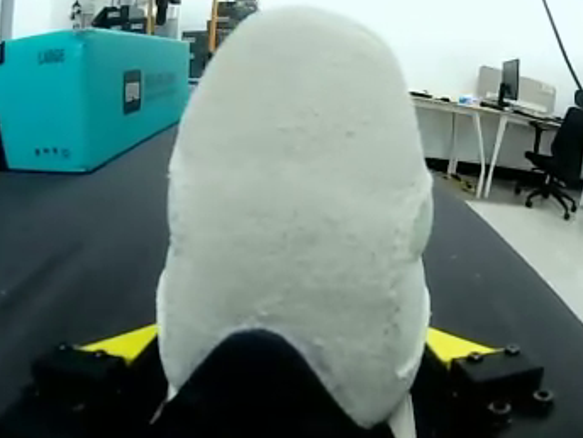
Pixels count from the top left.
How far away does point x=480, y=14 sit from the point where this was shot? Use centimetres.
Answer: 257.9
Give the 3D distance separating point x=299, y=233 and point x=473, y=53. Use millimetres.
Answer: 3518
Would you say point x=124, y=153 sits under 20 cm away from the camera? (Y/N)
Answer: N.
